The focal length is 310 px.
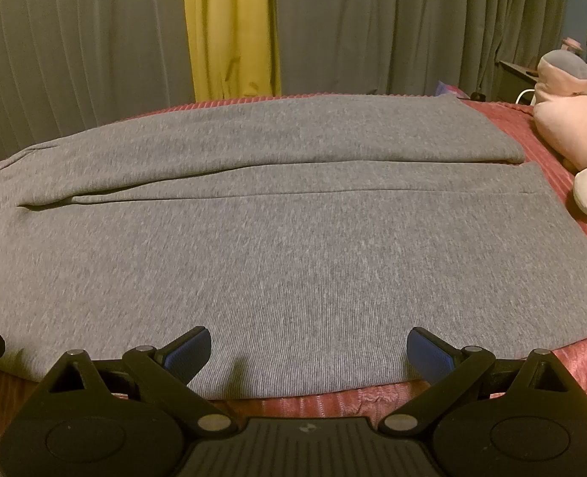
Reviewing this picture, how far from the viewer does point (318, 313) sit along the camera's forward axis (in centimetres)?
17.0

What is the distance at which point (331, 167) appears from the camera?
263mm

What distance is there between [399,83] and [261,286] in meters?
1.186

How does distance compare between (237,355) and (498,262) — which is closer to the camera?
(237,355)

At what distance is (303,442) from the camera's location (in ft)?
0.163

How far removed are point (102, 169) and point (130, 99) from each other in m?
0.975

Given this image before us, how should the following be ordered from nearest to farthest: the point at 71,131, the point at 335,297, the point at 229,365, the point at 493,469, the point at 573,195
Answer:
the point at 493,469 → the point at 229,365 → the point at 335,297 → the point at 573,195 → the point at 71,131

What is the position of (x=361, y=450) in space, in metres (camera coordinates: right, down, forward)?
(0.012, 0.037, 0.047)

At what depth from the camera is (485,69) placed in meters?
1.091

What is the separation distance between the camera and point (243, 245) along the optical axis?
0.202m

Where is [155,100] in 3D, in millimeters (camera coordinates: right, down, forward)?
(-500, -506, 1013)

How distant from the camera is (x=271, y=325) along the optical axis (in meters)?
0.164

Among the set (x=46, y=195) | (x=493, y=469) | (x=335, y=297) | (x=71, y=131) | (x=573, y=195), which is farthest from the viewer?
(x=71, y=131)

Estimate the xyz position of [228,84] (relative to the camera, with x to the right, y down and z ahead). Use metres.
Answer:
(-0.236, -0.554, 1.041)

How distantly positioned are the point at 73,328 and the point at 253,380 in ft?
0.371

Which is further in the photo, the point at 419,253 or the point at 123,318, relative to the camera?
the point at 419,253

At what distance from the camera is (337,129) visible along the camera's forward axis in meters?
0.298

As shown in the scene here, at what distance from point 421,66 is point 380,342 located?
1.235 m

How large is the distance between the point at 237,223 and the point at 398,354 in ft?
0.433

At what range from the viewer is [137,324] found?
0.159 m

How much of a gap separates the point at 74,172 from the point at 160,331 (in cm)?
18.5

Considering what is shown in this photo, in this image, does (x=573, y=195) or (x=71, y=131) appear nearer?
(x=573, y=195)

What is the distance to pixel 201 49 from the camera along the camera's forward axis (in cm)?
92.8
